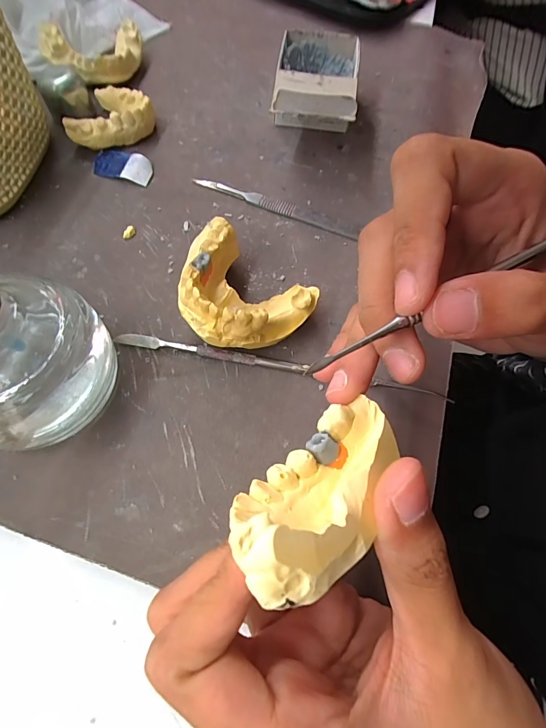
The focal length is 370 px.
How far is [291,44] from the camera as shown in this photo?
0.264 m

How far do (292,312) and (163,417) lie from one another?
0.083 meters

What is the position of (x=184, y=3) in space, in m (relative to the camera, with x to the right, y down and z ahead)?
(-0.080, -0.326, 0.331)

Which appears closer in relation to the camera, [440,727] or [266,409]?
[440,727]

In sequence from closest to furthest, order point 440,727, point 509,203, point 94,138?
1. point 440,727
2. point 509,203
3. point 94,138

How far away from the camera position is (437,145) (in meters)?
0.100

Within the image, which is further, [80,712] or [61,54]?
[61,54]

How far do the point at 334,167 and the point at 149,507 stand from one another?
24.5cm

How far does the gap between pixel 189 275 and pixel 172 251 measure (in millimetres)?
66

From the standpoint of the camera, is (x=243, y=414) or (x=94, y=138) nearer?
(x=243, y=414)

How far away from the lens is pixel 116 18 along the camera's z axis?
0.989ft

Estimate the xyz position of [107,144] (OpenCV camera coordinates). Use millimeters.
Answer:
(-112, -149, 249)

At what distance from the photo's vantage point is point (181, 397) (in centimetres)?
18.4

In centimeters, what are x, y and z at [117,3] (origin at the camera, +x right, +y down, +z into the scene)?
(-13.2, -30.5, 31.0)

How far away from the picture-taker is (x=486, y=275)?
4.02 inches

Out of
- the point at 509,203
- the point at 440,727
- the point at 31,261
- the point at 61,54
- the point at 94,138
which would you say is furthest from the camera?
the point at 61,54

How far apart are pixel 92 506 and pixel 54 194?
0.651 ft

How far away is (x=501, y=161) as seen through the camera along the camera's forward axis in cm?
10.9

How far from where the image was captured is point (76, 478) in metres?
0.165

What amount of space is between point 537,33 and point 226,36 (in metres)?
0.561

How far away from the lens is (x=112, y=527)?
15.5cm

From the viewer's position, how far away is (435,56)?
31.9 cm

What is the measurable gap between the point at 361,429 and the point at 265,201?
0.602ft
